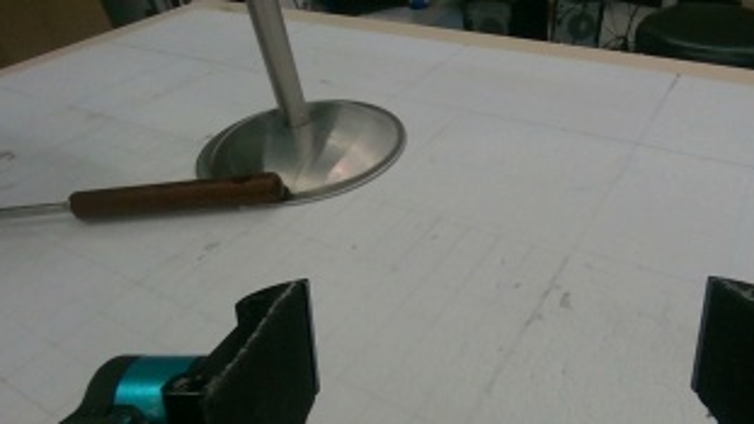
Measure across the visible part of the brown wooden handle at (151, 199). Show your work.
Physical size ~ 13.0 cm
Edges: (69, 207), (283, 187)
Apparent size = sqrt((283 - 69)**2 + (207 - 187)**2) = 215 px
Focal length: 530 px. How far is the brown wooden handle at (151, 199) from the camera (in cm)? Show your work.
Distance = focal length * physical size / apparent size = 530 * 13.0 / 215 = 32.0 cm
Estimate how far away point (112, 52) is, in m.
0.564
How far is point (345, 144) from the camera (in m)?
0.364
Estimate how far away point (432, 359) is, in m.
0.231
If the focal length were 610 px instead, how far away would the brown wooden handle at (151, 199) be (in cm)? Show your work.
Distance = focal length * physical size / apparent size = 610 * 13.0 / 215 = 36.9 cm
